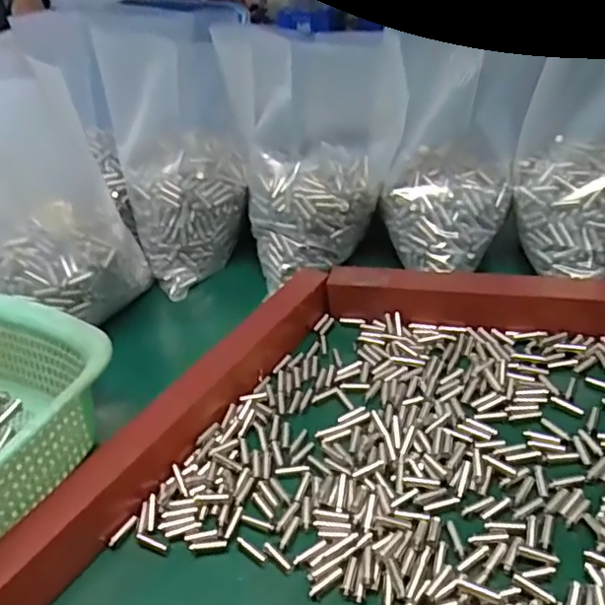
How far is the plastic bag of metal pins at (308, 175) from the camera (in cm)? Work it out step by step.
Edge pixels: (216, 25), (273, 292)
Physical size ≈ 23.6 cm
Size in the image = √((273 − 216)² + (292 − 25)²) = 273 px
Focal length ≈ 600 px
Distance from the camera = focal length × physical size ÷ size in the image = 600 × 23.6 ÷ 273 = 51.9 cm
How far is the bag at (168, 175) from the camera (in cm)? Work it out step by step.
Edge pixels: (120, 16), (186, 296)
Physical size ≈ 27.2 cm
Size in the image = √((186 − 120)² + (296 − 16)²) = 288 px
Distance from the camera = focal length × physical size ÷ size in the image = 600 × 27.2 ÷ 288 = 56.7 cm
